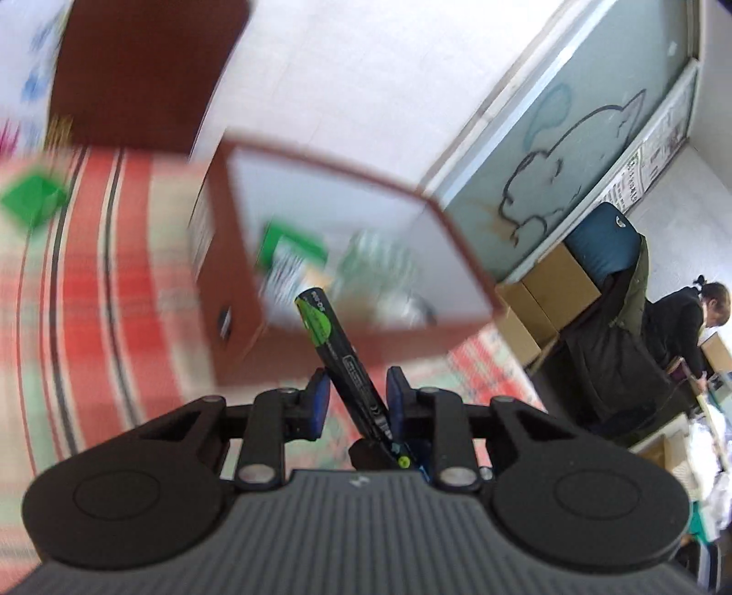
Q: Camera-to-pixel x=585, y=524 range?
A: 38 millimetres.
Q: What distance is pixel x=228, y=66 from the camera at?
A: 327 millimetres.
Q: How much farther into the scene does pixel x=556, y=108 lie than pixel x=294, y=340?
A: 450 millimetres.
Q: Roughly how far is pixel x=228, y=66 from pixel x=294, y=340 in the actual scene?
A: 358 millimetres.
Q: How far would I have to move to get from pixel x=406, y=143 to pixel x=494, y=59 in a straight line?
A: 249 millimetres.
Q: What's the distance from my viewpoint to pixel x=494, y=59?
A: 487 millimetres.
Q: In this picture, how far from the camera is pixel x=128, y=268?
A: 238 millimetres.
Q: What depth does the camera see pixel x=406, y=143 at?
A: 586 millimetres.
